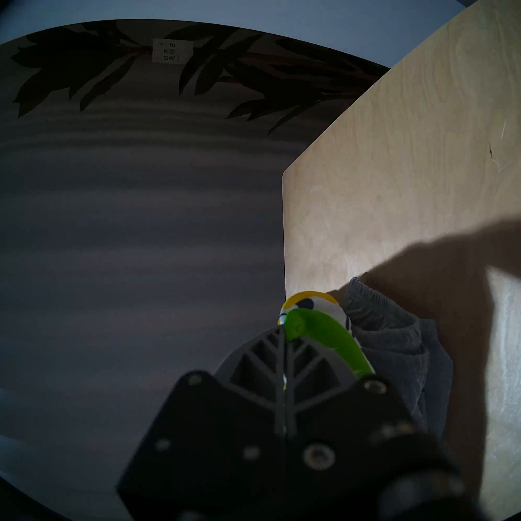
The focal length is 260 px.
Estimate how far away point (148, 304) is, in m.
0.88
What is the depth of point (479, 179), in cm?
15.7
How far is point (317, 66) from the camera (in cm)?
81.7
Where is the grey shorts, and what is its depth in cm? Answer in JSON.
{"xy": [396, 348], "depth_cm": 18.1}
